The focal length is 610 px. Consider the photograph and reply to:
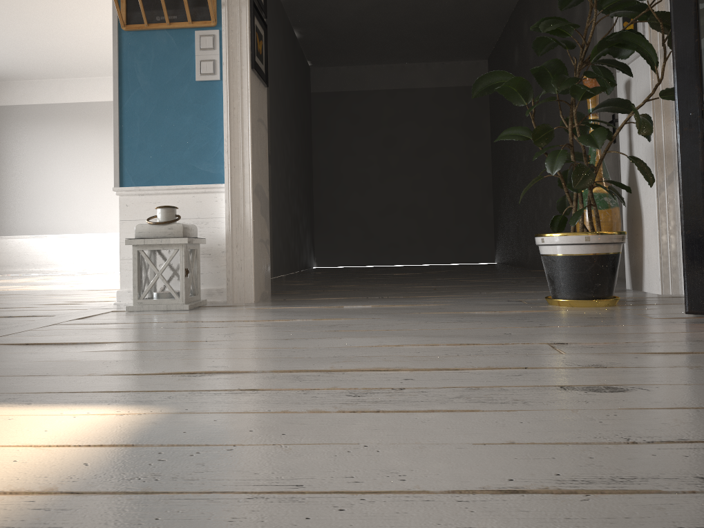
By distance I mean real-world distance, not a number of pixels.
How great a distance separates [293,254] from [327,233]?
6.55 feet

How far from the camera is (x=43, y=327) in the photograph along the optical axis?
2.21 metres

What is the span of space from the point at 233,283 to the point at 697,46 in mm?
2170

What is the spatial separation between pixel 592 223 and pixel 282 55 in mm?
4822

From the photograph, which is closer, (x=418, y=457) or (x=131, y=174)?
(x=418, y=457)

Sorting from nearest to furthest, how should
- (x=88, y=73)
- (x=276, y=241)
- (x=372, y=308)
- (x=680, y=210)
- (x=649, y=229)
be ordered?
(x=680, y=210) < (x=372, y=308) < (x=649, y=229) < (x=276, y=241) < (x=88, y=73)

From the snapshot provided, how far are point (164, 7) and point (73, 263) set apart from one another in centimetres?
725

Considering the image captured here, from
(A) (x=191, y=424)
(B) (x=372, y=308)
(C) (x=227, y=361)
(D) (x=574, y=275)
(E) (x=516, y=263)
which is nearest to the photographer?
(A) (x=191, y=424)

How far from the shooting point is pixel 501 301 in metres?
2.77

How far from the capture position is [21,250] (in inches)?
368

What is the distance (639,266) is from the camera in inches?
123

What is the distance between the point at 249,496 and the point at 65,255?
965 centimetres

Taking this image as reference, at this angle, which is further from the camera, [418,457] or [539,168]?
[539,168]

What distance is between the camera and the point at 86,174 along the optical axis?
9263 millimetres

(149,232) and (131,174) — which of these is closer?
(149,232)

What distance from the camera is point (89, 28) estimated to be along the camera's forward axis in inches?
283

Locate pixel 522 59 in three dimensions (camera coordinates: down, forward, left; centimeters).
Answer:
(-226, 659, -188)

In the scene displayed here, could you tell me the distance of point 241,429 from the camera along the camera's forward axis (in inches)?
34.7

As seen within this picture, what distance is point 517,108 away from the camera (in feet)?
22.8

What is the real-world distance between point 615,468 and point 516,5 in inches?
277

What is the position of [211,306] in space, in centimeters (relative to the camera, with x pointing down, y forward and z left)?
(20, 290, 66)

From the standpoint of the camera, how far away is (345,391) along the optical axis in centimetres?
110

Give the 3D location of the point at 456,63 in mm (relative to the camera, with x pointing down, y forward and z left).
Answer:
(-2965, 8875, -1546)
